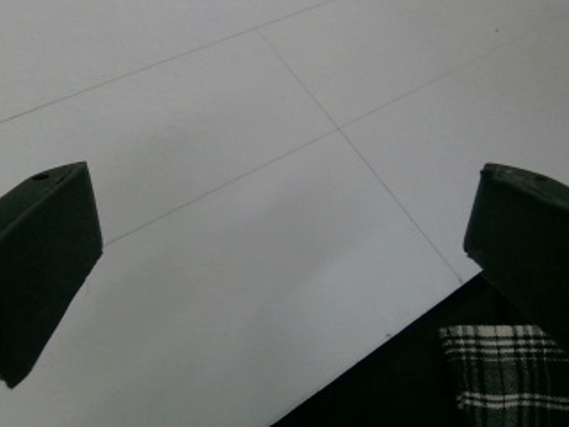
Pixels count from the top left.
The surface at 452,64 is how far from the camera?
26.8 centimetres
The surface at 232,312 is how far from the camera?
17.7 centimetres
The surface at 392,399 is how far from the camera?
17.6 centimetres
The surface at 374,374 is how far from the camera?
17.9 centimetres
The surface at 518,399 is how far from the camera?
17.9 centimetres
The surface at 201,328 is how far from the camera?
17.2 centimetres
